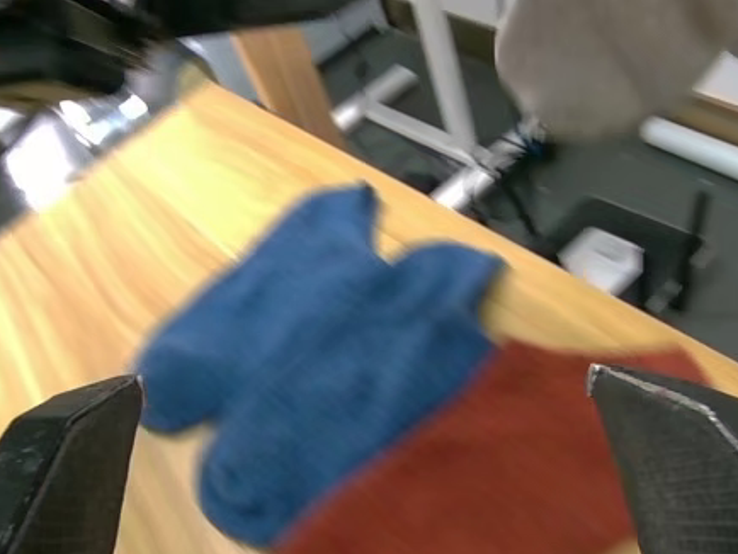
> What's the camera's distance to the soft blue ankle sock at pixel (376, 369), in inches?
~11.6in
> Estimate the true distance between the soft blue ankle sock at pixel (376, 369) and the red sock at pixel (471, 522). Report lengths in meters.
~0.081m
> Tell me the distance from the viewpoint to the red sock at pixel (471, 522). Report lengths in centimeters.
~24.2cm
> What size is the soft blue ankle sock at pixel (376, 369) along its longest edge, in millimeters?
~176mm
